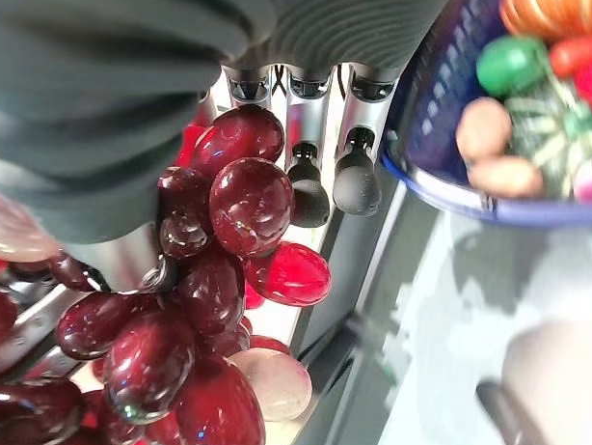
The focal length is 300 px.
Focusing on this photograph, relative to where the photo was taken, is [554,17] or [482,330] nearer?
[554,17]

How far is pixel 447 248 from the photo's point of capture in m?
0.76

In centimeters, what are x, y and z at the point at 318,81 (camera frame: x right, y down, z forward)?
(0.8, -5.1, 11.6)

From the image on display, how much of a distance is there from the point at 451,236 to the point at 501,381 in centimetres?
32.0

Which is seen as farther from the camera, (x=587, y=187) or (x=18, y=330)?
(x=587, y=187)

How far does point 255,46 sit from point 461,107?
1.719 feet

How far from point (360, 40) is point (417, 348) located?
83.9cm

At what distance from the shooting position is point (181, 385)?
0.08m

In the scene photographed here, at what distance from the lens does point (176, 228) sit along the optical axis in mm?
78

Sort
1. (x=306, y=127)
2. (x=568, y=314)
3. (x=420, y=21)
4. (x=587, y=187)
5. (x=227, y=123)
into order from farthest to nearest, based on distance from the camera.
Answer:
(x=568, y=314), (x=587, y=187), (x=306, y=127), (x=227, y=123), (x=420, y=21)

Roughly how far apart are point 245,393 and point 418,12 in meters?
0.11

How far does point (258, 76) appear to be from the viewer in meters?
0.11

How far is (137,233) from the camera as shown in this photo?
0.07 meters

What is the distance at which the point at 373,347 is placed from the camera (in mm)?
849

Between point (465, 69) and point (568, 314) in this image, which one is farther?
point (568, 314)

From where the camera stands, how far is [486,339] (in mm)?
686

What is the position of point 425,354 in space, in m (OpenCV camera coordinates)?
(0.317, 0.325, 0.764)

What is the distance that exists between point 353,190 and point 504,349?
735 mm

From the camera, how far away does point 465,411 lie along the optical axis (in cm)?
69.4

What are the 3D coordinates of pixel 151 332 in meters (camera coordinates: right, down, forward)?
(-0.040, 0.030, 0.082)

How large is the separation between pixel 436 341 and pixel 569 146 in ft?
1.62

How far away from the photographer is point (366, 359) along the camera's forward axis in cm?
85.8

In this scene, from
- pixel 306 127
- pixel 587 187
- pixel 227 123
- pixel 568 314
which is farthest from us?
pixel 568 314
